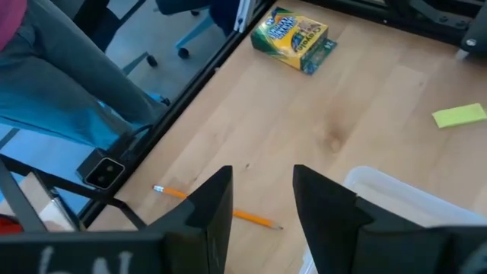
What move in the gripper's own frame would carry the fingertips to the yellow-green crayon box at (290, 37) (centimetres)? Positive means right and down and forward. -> (6.1, -6.6, 30.4)
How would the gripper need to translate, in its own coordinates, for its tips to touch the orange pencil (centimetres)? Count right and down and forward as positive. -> (-1.4, 14.7, 16.1)
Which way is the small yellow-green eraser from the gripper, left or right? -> right
